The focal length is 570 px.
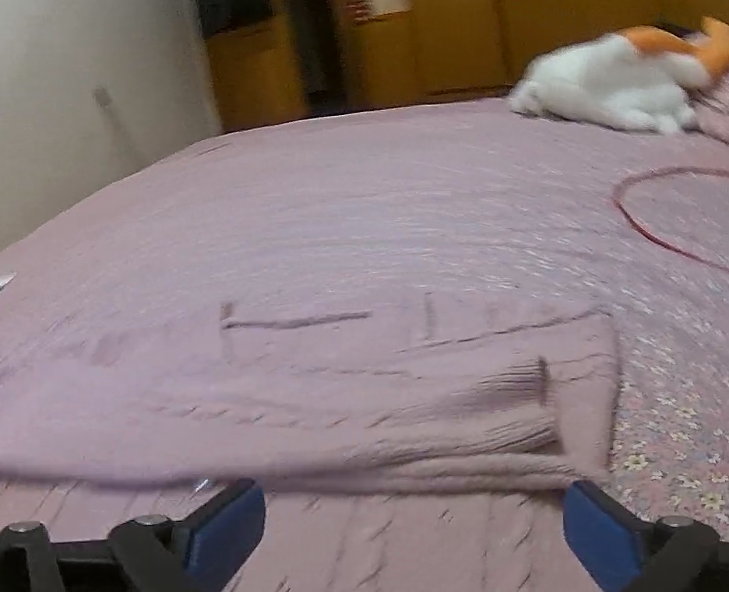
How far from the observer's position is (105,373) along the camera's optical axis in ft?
1.533

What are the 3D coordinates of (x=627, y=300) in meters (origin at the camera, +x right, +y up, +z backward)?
(0.203, -0.001, -0.420)

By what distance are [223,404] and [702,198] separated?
562 millimetres

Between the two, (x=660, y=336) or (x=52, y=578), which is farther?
(x=660, y=336)

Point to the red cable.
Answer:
[664,243]

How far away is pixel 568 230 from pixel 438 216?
0.529ft

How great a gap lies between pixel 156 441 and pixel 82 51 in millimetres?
2805

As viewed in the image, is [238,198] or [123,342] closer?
[123,342]

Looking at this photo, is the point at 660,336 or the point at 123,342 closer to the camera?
the point at 660,336

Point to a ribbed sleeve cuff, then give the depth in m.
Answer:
(492, 411), 0.322 m

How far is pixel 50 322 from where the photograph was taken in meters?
0.612

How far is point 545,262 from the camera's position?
0.502 m

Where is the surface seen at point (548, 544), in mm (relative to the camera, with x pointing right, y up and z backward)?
(83, -112, -237)

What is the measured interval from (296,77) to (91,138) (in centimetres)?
118.3

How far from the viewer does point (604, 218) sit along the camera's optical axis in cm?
57.5

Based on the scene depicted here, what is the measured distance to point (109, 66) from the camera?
2.672 meters

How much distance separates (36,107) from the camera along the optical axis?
7.280 feet

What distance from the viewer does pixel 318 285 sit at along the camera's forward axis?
0.549 metres

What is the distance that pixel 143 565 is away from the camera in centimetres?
7.4
